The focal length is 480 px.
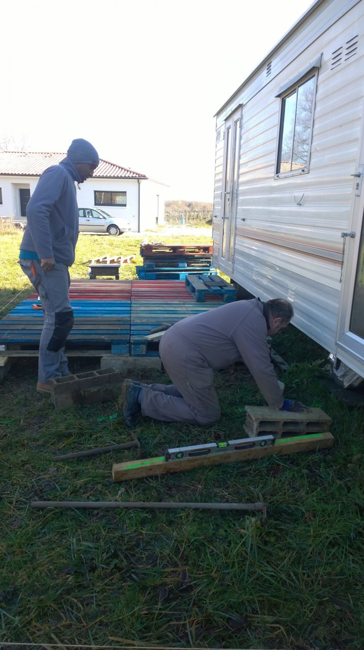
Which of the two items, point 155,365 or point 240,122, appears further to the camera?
point 240,122

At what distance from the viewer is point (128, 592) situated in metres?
2.15

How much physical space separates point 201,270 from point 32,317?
16.3ft

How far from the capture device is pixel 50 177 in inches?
153

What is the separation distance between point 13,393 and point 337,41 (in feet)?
13.1

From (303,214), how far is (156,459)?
8.55 ft

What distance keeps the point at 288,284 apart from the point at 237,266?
250 centimetres

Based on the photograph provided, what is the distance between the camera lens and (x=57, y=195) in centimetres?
388

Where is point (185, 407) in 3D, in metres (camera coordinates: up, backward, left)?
(-0.63, -3.64, -0.03)

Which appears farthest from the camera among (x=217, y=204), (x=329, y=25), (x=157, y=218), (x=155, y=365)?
(x=157, y=218)

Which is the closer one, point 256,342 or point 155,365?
point 256,342

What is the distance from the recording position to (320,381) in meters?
4.29

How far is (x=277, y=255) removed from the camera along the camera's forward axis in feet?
17.0

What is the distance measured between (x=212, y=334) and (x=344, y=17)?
255 cm

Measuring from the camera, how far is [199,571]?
2.29 meters

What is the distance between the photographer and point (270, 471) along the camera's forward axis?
3.10m

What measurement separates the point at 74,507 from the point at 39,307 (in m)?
3.69

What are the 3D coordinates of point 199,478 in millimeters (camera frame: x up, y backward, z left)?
(-978, -3025, -110)

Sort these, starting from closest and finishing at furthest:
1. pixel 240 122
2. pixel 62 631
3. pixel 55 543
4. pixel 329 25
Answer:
pixel 62 631 → pixel 55 543 → pixel 329 25 → pixel 240 122

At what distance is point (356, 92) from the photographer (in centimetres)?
333

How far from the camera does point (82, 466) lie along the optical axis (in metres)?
3.15

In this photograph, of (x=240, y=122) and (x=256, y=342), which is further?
(x=240, y=122)

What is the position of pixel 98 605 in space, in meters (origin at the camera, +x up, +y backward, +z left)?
(-1.24, -2.11, 0.37)
